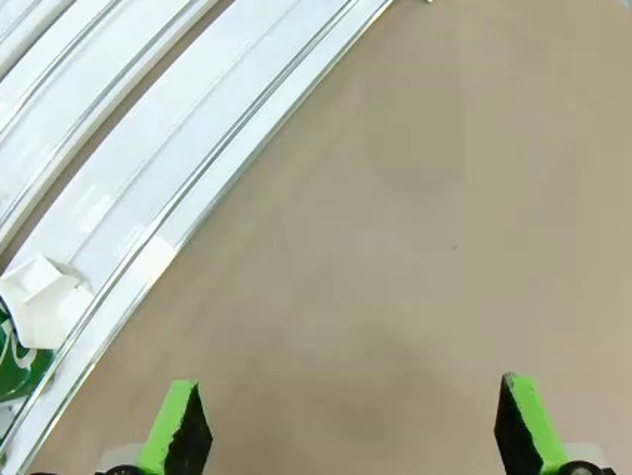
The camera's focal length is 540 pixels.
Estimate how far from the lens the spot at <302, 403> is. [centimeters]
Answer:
24.7 centimeters.
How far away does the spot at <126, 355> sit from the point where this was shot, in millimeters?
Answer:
It's roughly 244 millimeters from the lens.
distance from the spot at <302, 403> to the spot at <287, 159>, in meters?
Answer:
0.119 meters or so.
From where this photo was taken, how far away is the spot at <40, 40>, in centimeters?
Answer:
Somewhere near 26.0 centimeters.
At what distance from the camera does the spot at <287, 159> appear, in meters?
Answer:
0.266 meters or so.
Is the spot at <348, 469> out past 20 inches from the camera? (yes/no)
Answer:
No.
